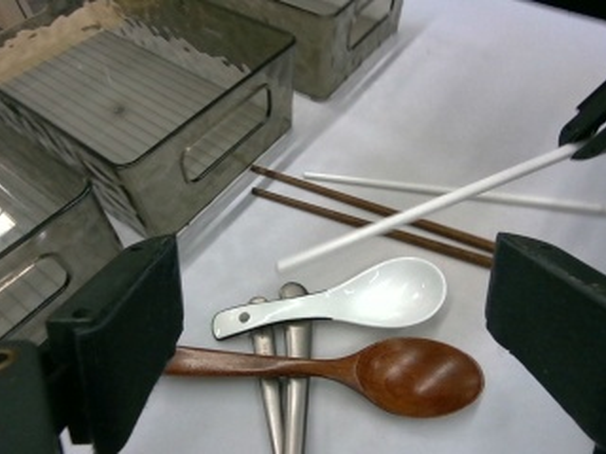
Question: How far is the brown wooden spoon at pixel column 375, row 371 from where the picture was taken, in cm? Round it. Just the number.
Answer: 21

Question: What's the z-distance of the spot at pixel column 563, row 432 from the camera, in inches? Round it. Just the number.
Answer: 8

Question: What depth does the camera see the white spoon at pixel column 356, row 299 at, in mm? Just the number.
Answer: 240

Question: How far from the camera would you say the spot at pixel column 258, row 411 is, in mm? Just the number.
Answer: 214

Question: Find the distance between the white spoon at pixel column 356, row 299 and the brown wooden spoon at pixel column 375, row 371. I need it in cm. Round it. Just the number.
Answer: 4

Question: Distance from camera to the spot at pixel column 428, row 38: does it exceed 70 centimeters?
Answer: No.

